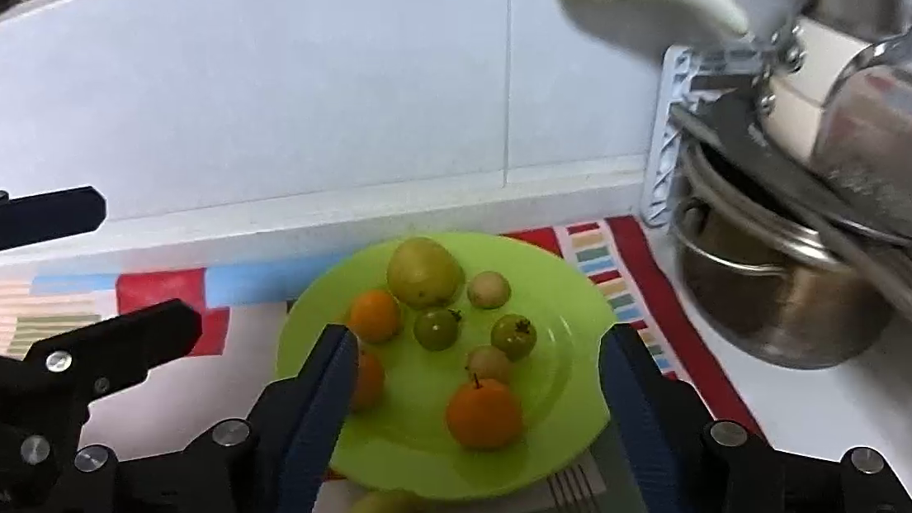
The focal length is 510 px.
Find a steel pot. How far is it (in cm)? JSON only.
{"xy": [758, 270], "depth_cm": 25.1}
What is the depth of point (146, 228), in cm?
35.1
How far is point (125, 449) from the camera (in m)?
0.235
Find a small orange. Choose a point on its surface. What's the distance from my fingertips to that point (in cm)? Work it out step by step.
Where the fingertips would meet: pixel (483, 334), depth ≈ 12.9 cm
Small orange: pixel (372, 315), depth ≈ 31.5 cm
Ahead = object depth − fingertip depth = 31.5 − 12.9 = 18.6 cm
Right of the fingertips ≈ -6.9 cm
Down from the fingertips ≈ 4.1 cm
Distance = √(ahead² + right² + down²) = √(18.6² + (-6.9)² + 4.1²) = 20.3 cm
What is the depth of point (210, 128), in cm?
33.1
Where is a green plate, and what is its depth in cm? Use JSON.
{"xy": [395, 445], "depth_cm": 25.5}
